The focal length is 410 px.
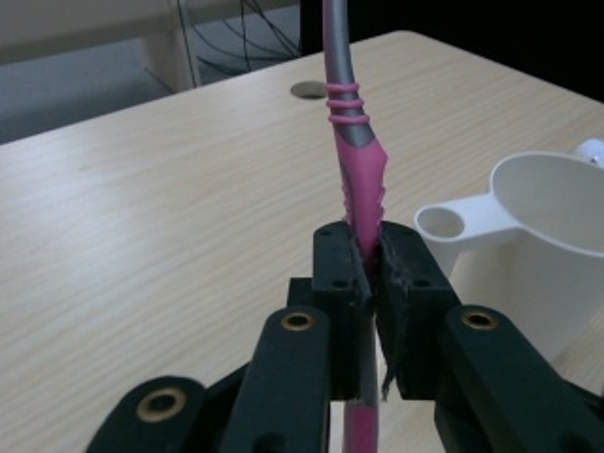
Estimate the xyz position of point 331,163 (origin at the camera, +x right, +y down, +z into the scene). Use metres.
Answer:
(0.027, -0.057, 0.371)

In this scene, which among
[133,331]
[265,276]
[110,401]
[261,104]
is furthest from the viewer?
[261,104]

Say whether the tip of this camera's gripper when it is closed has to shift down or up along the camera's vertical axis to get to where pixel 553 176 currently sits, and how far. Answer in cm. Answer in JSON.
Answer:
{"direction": "up", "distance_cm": 3.4}

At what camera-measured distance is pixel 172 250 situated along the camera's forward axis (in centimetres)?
29.5

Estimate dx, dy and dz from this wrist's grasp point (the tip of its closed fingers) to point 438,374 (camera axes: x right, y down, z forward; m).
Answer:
(0.008, 0.020, -0.037)

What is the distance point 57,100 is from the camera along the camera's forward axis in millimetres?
1862

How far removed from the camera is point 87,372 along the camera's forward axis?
22.9 centimetres

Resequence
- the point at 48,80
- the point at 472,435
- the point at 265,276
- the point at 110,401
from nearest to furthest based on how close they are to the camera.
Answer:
the point at 472,435, the point at 110,401, the point at 265,276, the point at 48,80

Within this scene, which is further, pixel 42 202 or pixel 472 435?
pixel 42 202

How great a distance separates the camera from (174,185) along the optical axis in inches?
13.72

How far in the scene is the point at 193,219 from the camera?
1.041 ft

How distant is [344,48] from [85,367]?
0.737ft

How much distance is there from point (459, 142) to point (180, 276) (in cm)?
28.8

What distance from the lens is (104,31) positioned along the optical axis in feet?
4.77

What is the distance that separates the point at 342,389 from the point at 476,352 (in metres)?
0.03

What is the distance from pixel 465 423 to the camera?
6.6cm

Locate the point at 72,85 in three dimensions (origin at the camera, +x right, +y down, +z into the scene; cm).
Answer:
(-105.9, -65.2, 196.6)

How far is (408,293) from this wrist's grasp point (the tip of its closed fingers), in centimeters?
3.9

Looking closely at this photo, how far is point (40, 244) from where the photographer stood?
0.986 ft

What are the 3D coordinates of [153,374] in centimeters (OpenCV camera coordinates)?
(-8.0, 8.0, 22.8)

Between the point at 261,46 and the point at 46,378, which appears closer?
the point at 46,378

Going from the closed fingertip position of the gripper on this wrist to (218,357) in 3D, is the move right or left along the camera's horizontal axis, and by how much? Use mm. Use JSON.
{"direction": "left", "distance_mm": 64}

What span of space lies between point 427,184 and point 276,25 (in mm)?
1956

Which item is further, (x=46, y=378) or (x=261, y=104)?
(x=261, y=104)

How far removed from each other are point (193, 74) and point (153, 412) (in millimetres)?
1889

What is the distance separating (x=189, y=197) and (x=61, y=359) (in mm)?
147

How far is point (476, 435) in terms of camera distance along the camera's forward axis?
0.06 meters
